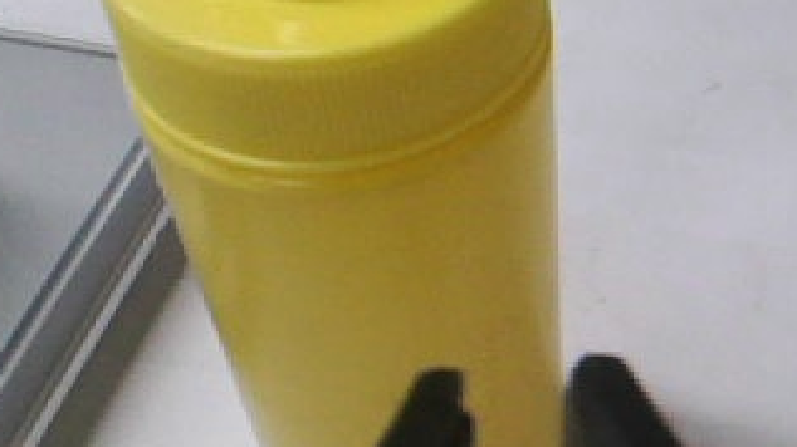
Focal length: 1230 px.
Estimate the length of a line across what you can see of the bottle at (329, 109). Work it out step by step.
Real size ≈ 5.6 cm
Edges: (144, 129), (549, 86)
Size in the image = sqrt((549 - 144)^2 + (129 - 86)^2) = 407 px
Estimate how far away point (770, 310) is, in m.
0.32
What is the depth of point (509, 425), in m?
0.22
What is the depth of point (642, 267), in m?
0.33
